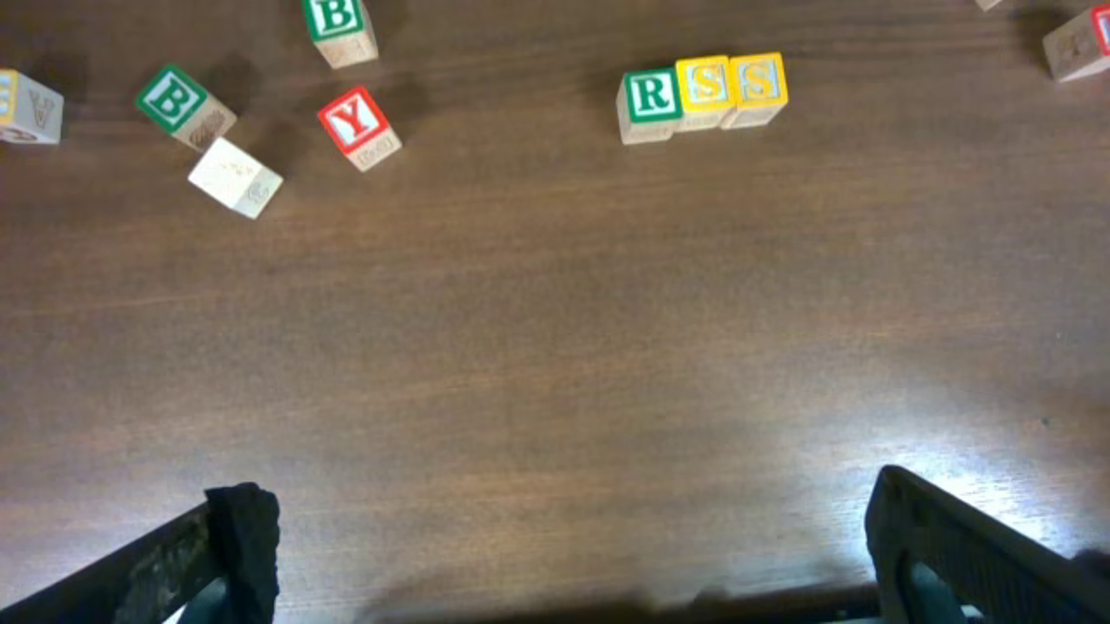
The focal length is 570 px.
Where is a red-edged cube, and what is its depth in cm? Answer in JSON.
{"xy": [352, 118], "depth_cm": 30.8}
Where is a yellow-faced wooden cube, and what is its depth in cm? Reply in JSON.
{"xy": [703, 71], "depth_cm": 31.5}
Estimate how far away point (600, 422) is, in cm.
33.1
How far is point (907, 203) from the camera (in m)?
0.344
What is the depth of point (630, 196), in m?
0.341
